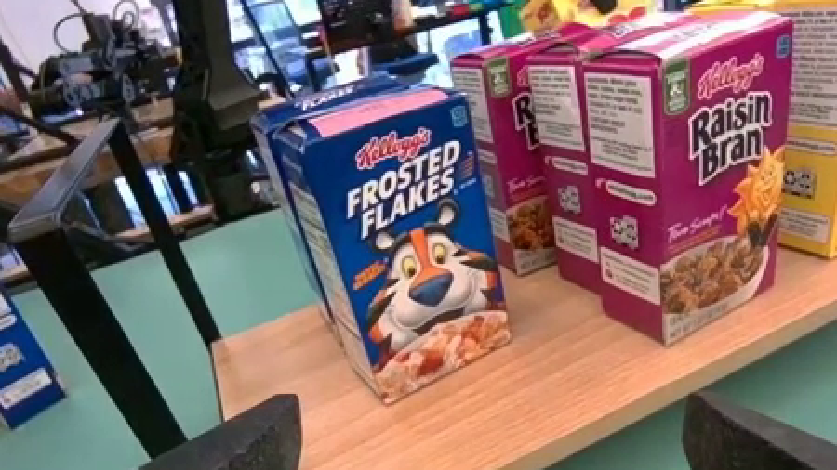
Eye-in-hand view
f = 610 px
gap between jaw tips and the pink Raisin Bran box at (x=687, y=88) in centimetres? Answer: Approximately 16.6 cm.
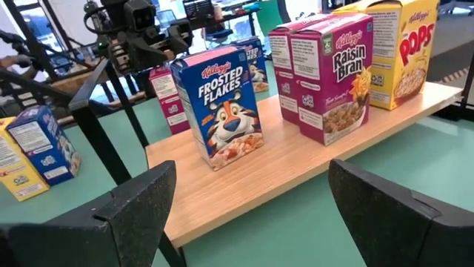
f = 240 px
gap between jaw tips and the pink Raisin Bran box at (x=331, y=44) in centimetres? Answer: Approximately 16.4 cm.
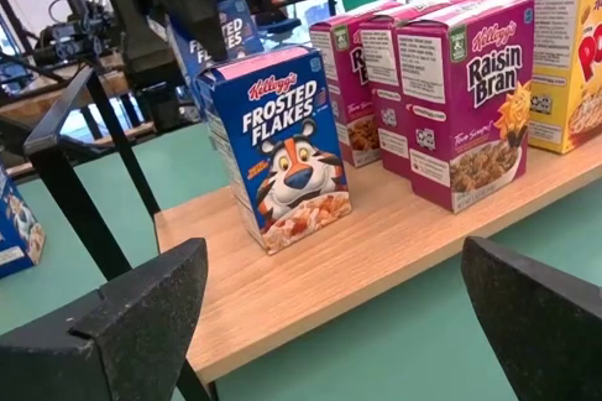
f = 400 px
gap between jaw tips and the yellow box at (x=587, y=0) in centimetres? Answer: Approximately 25.0 cm.
